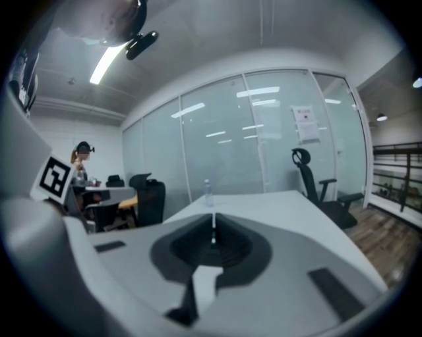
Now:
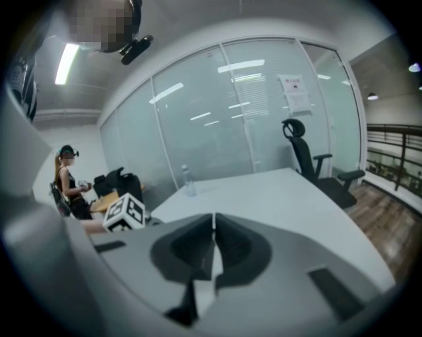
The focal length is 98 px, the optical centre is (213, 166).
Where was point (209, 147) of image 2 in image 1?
[225, 165]
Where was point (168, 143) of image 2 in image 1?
[188, 156]
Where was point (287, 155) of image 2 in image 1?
[295, 179]
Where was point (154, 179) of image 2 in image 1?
[170, 189]
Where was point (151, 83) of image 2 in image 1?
[179, 101]
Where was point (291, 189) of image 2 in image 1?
[295, 207]
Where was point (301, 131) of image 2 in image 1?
[307, 159]
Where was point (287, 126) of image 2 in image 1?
[296, 153]
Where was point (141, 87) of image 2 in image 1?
[168, 102]
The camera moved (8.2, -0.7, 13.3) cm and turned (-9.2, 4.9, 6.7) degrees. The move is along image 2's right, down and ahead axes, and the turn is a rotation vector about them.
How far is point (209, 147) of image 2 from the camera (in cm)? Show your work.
Match in image 1: (225, 165)
Lens distortion: small
With the camera's turn undone = (225, 165) rotated by (9.2, -4.9, -6.7) degrees = (216, 148)
Shift in x = 216 - 209 = 7 px, too small to triangulate
Depth by eye ≈ 114.1 cm
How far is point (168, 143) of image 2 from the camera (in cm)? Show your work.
Match in image 1: (188, 156)
Lens distortion: small
With the camera's turn undone = (188, 156) rotated by (9.2, -4.9, -6.7) degrees = (176, 143)
Shift in x = 176 - 168 = 8 px, too small to triangulate
Depth by eye ≈ 125.4 cm
